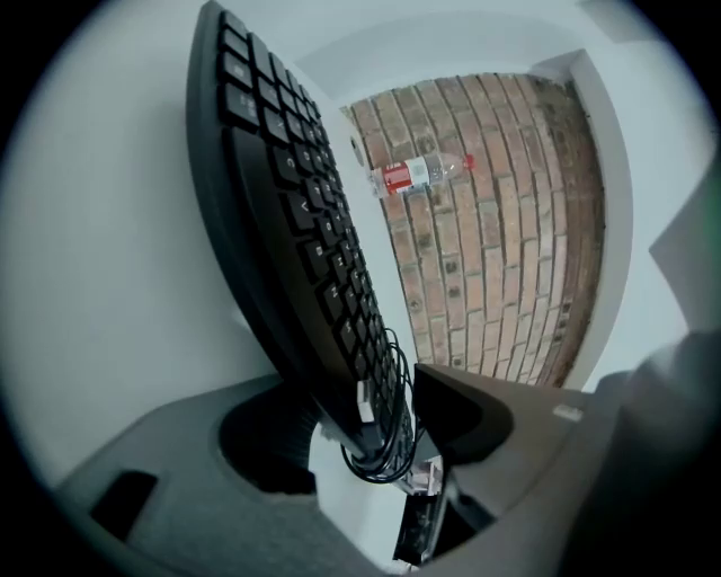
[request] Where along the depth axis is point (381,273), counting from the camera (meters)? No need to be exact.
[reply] About 0.32 meters
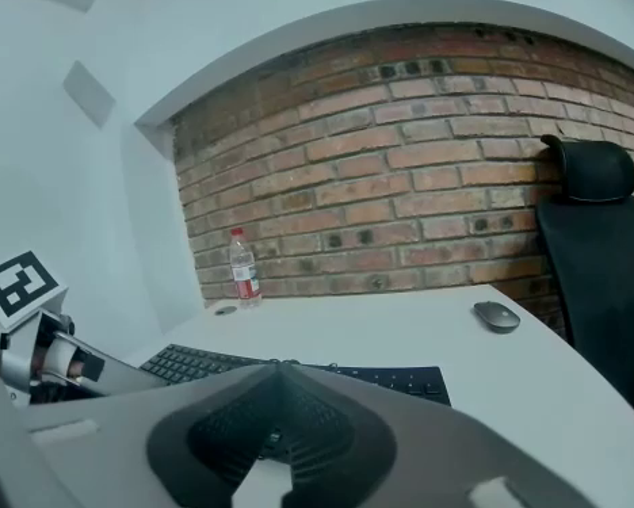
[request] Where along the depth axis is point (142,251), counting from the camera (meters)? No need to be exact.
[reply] About 0.49 meters
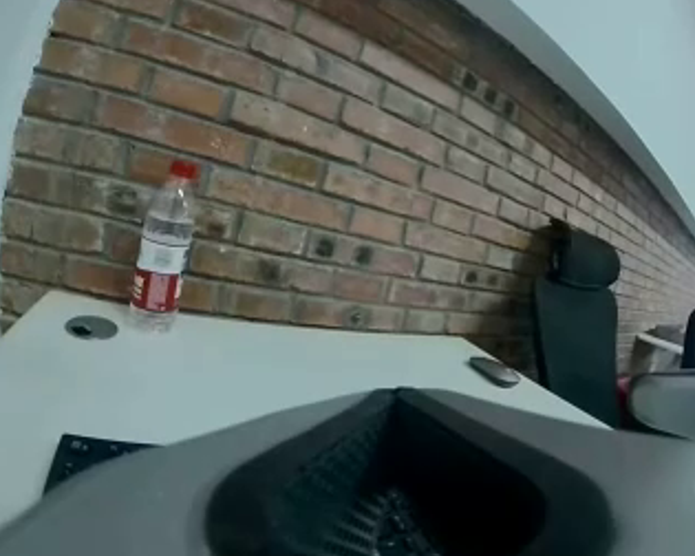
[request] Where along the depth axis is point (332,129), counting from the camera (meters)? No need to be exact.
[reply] About 0.53 meters
